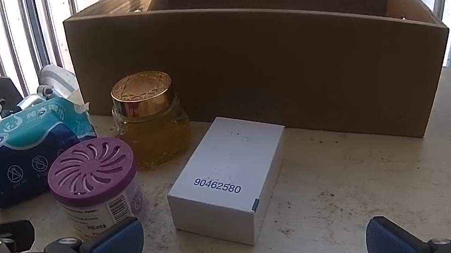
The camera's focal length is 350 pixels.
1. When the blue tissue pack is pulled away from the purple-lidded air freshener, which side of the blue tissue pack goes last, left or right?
Right.
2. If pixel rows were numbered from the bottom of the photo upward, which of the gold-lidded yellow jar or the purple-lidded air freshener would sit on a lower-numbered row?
The purple-lidded air freshener.
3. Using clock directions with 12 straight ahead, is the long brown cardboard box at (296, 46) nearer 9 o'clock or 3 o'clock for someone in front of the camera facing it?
9 o'clock.
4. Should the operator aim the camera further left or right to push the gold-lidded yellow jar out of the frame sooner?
Right.
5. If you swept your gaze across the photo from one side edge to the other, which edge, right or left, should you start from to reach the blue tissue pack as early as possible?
Left.
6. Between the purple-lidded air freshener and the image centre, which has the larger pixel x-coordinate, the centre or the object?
The centre.
